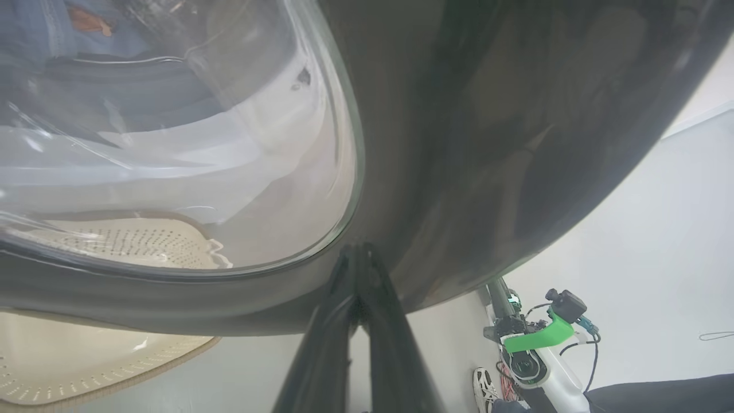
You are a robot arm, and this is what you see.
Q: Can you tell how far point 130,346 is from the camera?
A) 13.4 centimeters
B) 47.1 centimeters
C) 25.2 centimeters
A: B
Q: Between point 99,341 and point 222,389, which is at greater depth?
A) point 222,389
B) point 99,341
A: A
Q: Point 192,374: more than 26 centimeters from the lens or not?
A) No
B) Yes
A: B
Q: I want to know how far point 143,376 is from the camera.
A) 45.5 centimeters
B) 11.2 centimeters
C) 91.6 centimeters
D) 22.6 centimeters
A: A
